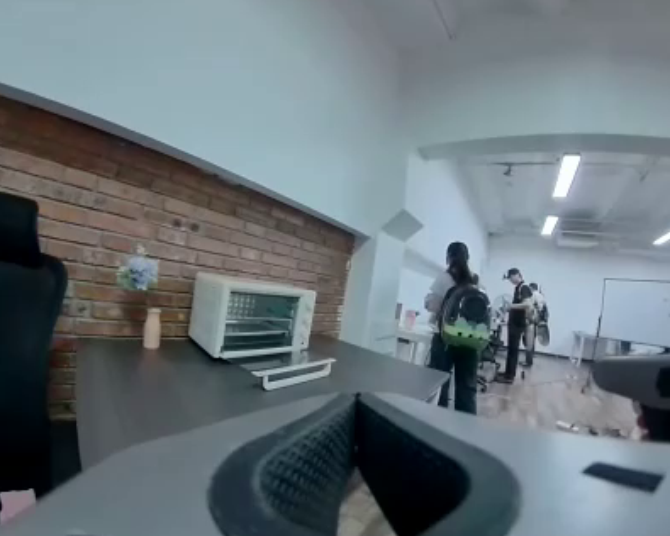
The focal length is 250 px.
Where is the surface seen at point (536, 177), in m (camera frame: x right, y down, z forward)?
(2.913, -1.329, 2.983)

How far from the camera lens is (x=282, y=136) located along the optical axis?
3.473ft

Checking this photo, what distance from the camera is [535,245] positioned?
4.834 m

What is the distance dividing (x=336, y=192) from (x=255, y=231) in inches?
19.49

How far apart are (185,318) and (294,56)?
128.8cm

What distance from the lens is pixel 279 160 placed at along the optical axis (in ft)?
3.490

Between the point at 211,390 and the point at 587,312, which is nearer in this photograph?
the point at 211,390

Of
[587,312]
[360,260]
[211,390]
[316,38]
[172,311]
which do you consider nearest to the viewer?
[211,390]

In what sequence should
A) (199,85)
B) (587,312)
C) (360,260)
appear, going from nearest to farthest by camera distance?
(199,85), (360,260), (587,312)

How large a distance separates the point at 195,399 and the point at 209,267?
604 millimetres

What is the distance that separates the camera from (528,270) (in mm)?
4872

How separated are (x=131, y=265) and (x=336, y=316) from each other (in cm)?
124.8

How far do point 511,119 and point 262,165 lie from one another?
152.8 centimetres

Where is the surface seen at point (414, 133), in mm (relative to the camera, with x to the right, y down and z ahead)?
(577, -995, 1698)

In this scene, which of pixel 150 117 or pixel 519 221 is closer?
pixel 150 117

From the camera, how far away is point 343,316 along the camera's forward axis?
1727 millimetres

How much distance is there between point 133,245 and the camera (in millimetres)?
778

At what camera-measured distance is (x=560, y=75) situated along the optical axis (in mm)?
1067

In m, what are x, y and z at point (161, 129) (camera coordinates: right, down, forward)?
(-0.564, -0.444, 0.689)

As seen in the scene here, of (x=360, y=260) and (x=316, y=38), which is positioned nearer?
(x=316, y=38)

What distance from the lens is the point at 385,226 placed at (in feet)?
5.449

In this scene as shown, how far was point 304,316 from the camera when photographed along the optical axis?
1.047 meters

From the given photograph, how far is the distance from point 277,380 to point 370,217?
1.221 m
